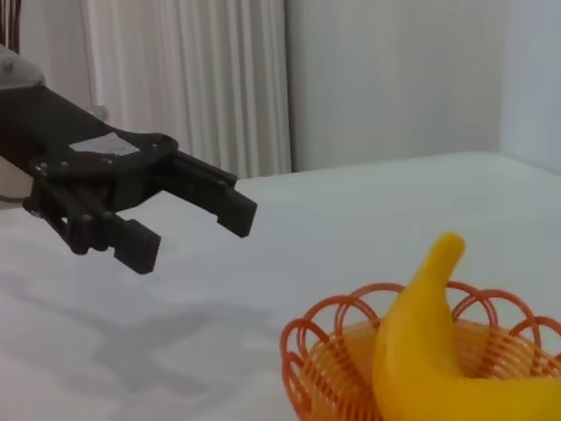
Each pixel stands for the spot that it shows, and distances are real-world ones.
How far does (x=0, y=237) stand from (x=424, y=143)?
825 mm

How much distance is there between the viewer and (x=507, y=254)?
0.570 m

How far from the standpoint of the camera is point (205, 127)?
5.817 ft

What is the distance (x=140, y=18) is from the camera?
166.7 cm

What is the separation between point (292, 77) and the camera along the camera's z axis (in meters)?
1.902

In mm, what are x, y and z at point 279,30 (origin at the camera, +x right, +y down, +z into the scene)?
(-1, -391, 1837)

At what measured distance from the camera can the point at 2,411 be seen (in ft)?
1.339

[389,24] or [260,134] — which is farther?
[260,134]

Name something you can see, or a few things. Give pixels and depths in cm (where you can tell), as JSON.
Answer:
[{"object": "banana", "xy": [487, 403]}, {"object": "basket", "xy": [340, 403], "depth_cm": 36.4}]

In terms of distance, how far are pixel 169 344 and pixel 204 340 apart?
0.062ft

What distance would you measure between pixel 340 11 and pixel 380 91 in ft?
0.721

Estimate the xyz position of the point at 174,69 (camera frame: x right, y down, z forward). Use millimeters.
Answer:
(-212, -283, 1715)

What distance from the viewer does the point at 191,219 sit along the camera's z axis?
2.241ft

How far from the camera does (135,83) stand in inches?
66.18

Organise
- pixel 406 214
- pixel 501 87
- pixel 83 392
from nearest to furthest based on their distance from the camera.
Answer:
pixel 83 392, pixel 406 214, pixel 501 87

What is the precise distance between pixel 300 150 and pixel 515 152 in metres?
1.105

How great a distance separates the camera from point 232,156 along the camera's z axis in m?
1.819

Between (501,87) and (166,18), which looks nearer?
(501,87)
